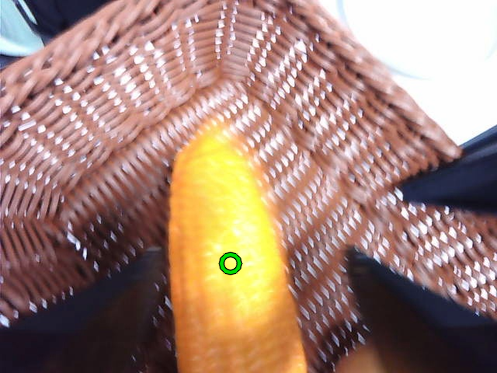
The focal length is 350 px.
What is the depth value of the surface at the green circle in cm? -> 12.8 centimeters
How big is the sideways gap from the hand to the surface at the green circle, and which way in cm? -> Left: 0.9 centimeters
